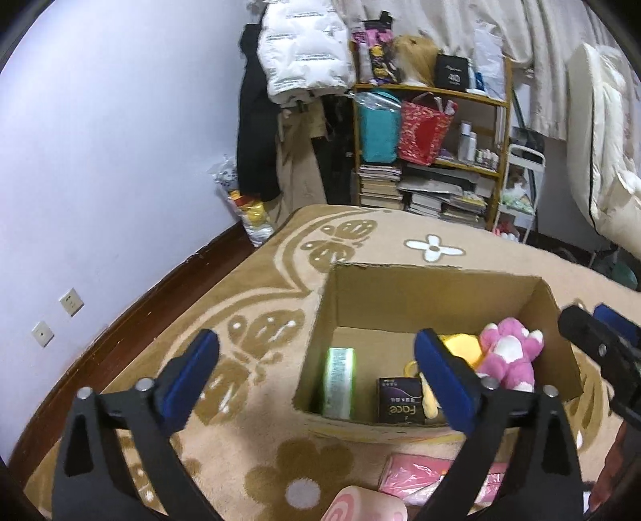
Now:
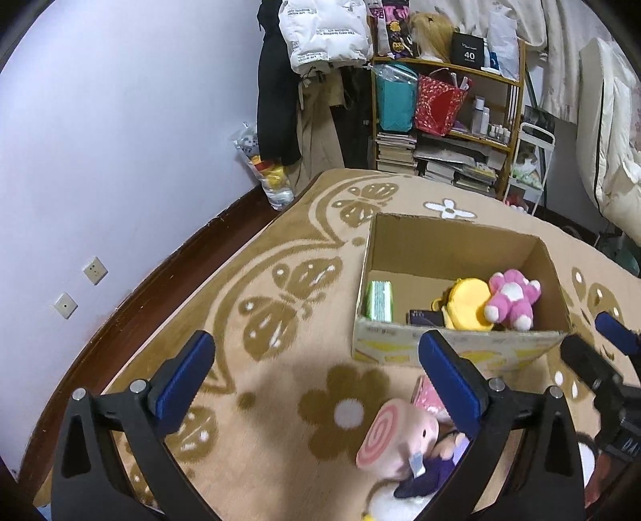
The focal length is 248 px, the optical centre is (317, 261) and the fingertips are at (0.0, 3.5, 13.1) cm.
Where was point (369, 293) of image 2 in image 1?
[325, 364]
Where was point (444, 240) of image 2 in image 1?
[424, 290]
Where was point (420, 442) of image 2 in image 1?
out of view
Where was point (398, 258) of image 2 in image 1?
[368, 312]
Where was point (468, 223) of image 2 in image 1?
[454, 269]
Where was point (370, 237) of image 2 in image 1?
[326, 292]
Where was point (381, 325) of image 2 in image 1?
[326, 419]
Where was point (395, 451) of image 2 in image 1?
out of view
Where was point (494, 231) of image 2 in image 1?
[486, 276]
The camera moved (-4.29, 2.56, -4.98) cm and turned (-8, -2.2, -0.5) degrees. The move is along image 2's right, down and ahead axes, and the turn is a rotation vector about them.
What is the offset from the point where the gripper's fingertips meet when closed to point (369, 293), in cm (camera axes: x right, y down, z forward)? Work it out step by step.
Same point in image 1: (325, 364)
Lens distortion: small
Corrected for the turn = (325, 364) rotated by (8, 2.2, 0.5) degrees = (333, 326)
Disparity in x = 333 - 369 = -36 px
Pixels from centre = 333 - 317 = 16 px
Depth = (focal length · move right - pixels from centre · move ahead) / disparity = (248 · (-4.29) - 16 · (-4.98)) / (-36) = (-1063.92 - (-79.68)) / (-36) = -984.24 / (-36) = 27.3 cm
Right of the camera = (x - centre x) · depth / focal length = (369 - 317) · 27.3 / 248 = 5.7 cm
Down from the camera = (y - centre y) · depth / focal length = (293 - 261) · 27.3 / 248 = 3.5 cm
From the fingertips = (right, down, depth) - fingertips = (5.7, 3.5, 27.3) - (0.0, 3.5, 13.1) = (5.7, 0.0, 14.2) cm
Would the fingertips close on that exact spot? no
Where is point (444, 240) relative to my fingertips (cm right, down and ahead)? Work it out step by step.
Same point in image 1: (424, 290)
Lens distortion: too large to triangulate
Estimated depth ≈ 28.1 cm
Right of the camera ≈ 16.0 cm
Down from the camera ≈ -2.7 cm
From the fingertips = (right, down, depth) - fingertips = (16.0, -2.7, 28.1) - (0.0, 3.5, 13.1) = (16.0, -6.2, 15.0) cm
Would the fingertips close on that exact spot? no
